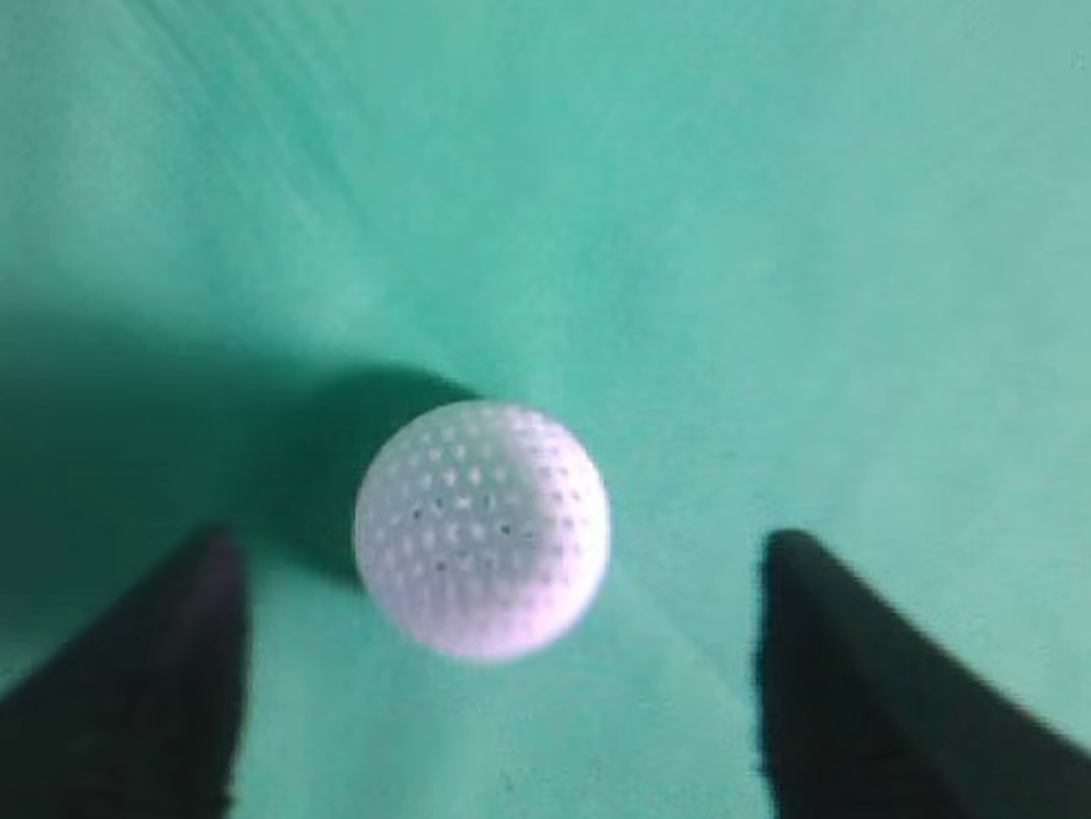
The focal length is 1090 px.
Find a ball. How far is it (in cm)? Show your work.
Pixel: (484, 509)
Endpoints: (481, 401), (481, 661)
Size in pixels = 661 - 401 = 260 px
Physical size ~ 4.4 cm
Depth = focal length * physical size / size in pixels = 1090 * 4.4 / 260 = 18.4 cm
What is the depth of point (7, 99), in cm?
23.3
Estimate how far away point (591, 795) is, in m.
0.225
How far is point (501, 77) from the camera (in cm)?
22.7
